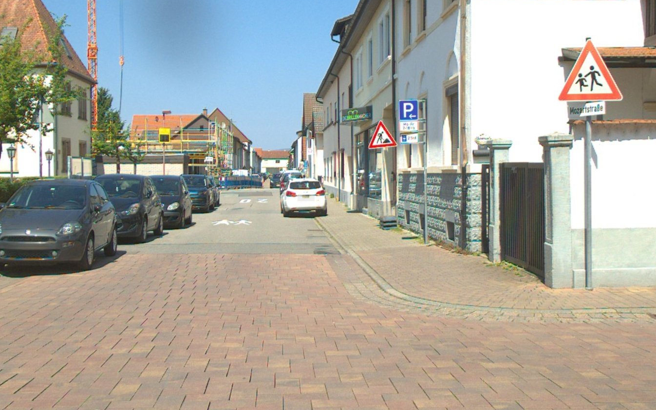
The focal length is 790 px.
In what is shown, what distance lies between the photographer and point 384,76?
2567cm

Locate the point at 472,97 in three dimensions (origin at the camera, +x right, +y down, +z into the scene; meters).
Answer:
(2.61, -1.85, 14.16)

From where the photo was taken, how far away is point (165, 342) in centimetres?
723

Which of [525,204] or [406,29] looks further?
[406,29]

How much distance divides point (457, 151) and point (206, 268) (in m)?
5.76

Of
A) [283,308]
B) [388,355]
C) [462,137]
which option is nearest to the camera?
[388,355]

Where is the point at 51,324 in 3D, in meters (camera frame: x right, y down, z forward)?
(-2.97, 1.21, 8.45)

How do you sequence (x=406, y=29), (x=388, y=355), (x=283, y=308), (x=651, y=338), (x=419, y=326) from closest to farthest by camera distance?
(x=388, y=355) < (x=651, y=338) < (x=419, y=326) < (x=283, y=308) < (x=406, y=29)

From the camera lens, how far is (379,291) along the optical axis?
1085 centimetres

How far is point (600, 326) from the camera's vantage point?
8006mm

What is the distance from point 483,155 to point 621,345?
7542 mm

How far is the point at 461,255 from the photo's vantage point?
14288mm

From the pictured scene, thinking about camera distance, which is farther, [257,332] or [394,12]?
[394,12]

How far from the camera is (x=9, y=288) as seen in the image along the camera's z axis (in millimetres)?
11562

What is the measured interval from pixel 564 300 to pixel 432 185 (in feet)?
28.8

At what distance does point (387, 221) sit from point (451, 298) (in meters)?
12.3

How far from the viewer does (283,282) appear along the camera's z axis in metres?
12.0

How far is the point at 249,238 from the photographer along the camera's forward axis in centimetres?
2061

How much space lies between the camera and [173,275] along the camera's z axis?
12.7 metres

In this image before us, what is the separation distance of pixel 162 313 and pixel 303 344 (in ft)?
7.81

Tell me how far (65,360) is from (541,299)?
5.55m

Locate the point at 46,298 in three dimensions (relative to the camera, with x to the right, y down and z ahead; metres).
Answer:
(-3.74, 1.18, 10.48)

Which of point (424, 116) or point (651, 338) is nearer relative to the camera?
point (651, 338)
